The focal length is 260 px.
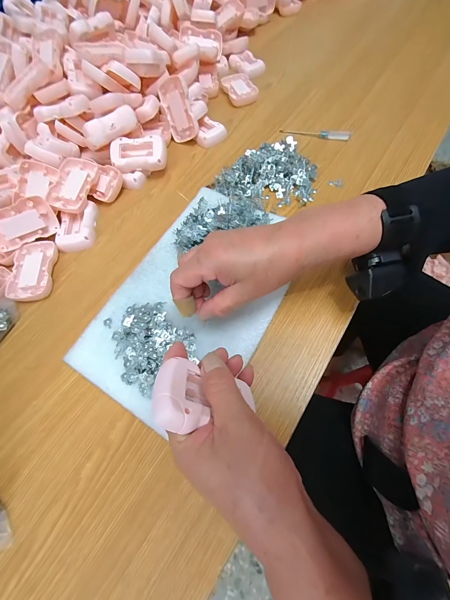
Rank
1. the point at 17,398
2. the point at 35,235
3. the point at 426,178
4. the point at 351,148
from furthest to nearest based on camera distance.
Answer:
the point at 351,148 → the point at 35,235 → the point at 17,398 → the point at 426,178

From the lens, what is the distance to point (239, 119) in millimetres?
506

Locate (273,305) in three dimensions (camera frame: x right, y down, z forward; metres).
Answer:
(0.057, 0.007, 0.313)

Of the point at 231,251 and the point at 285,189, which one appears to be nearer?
the point at 231,251

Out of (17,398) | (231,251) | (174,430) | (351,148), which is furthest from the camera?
(351,148)

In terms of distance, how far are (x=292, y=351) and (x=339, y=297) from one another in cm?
8.9

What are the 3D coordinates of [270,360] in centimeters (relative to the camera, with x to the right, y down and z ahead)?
(5.0, 6.7, 28.9)

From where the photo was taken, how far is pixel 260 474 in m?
0.157

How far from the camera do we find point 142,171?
44.0 centimetres

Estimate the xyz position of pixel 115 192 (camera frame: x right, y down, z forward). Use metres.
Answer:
(-0.175, -0.172, 0.422)

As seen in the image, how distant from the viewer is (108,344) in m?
0.304

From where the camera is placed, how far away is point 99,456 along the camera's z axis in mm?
263

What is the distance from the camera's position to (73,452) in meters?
0.266

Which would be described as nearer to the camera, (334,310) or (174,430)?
(174,430)

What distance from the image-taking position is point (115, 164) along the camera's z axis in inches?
16.37

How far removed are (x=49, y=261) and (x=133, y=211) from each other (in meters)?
0.139

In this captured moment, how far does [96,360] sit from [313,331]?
24.8 cm

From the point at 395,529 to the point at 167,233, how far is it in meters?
0.426

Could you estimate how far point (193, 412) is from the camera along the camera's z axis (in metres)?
0.182

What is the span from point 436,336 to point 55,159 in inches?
23.57

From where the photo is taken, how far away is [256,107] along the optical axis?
51.9 centimetres

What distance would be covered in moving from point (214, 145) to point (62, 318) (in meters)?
0.379

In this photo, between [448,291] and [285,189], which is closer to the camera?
[285,189]
